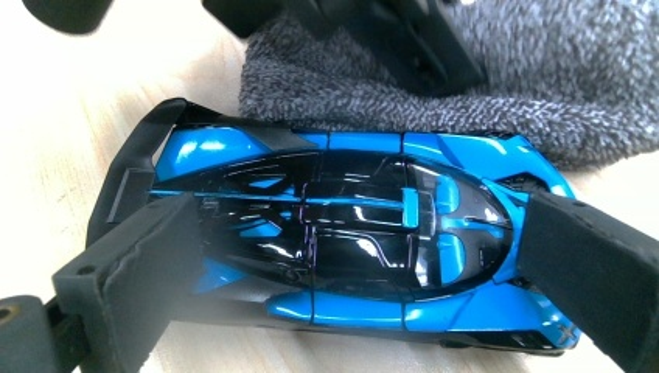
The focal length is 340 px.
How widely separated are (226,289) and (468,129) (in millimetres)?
92

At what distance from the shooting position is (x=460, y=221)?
0.099m

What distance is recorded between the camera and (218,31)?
0.573 ft

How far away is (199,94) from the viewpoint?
157 mm

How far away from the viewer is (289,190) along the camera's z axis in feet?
0.318

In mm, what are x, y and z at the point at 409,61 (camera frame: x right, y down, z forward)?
(25, -39, 106)

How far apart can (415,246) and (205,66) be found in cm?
13.4

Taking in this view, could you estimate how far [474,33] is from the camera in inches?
4.34

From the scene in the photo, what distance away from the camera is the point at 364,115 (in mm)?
116

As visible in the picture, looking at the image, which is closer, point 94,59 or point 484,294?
point 484,294

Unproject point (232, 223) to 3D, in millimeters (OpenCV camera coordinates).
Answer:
(-28, 11, 97)

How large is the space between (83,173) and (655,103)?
208mm

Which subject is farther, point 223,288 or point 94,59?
point 94,59

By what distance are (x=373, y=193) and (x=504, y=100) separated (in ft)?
0.198

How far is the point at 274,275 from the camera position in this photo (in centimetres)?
9.2

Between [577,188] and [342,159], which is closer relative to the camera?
[342,159]

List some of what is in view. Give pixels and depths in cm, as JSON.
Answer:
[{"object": "blue toy car", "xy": [350, 233], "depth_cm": 9.0}]

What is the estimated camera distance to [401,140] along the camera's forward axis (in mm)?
113
